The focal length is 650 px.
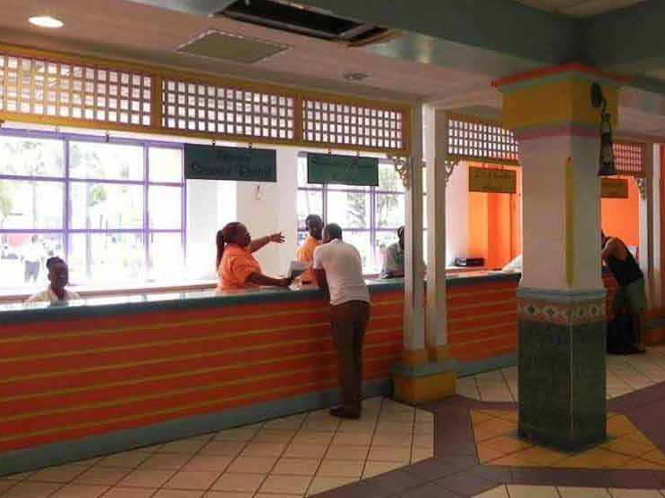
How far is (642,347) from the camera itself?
7.58m

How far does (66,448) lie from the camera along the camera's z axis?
13.5 feet

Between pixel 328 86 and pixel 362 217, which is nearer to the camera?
pixel 328 86

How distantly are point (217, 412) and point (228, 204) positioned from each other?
4376 mm

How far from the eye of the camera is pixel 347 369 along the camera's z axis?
16.4ft

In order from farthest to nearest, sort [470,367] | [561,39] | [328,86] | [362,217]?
[362,217] > [470,367] > [328,86] > [561,39]

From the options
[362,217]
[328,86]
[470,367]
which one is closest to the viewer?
[328,86]

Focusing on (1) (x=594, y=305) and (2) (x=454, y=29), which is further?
(1) (x=594, y=305)

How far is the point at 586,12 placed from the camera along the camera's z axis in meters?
4.06

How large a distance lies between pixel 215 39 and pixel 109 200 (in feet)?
18.0

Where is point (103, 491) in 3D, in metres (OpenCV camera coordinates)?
(-1.29, 1.37, 3.68)

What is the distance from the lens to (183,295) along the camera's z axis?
189 inches

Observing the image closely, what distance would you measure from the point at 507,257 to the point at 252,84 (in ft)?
25.1

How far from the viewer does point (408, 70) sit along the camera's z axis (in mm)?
4773

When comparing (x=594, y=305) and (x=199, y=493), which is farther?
(x=594, y=305)

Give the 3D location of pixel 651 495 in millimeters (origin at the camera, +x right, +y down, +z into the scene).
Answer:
(1744, 1352, 3593)

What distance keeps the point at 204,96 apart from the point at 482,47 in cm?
196

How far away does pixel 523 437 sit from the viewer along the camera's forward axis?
455 cm

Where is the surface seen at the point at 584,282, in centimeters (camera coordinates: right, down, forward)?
(166, 22, 432)

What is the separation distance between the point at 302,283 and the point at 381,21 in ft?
10.2

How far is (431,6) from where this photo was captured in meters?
3.39

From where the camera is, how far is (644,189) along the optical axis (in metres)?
8.24

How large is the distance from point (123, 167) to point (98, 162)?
1.06ft
